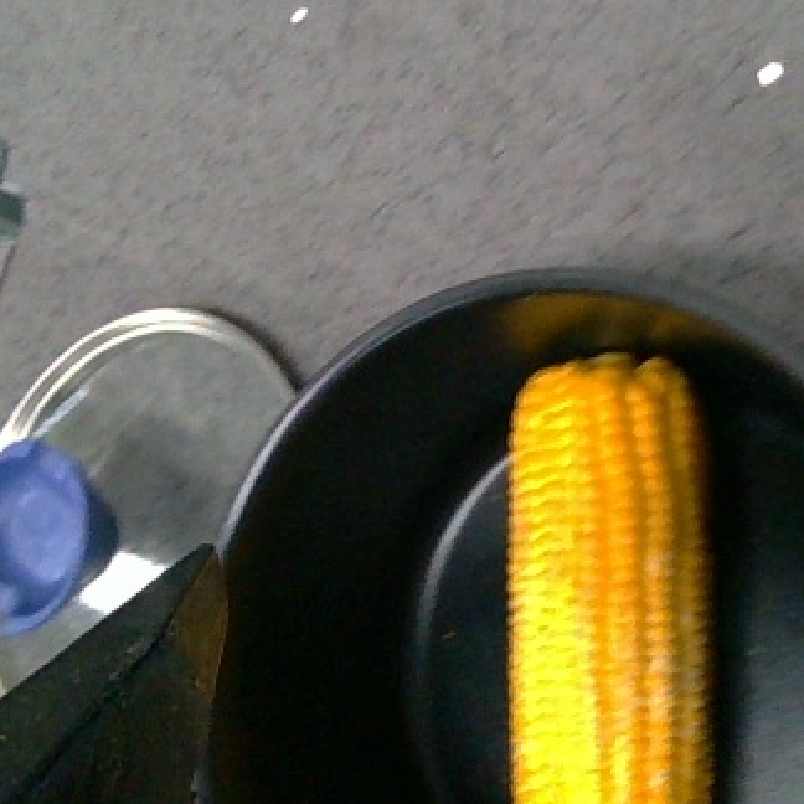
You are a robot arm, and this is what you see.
**What's the hand-relative offset to the corn at (x=611, y=760)?
a) 1.1 cm to the right / 12.4 cm down / 7.2 cm forward b) 1.1 cm to the right / 12.4 cm up / 7.2 cm forward**
a

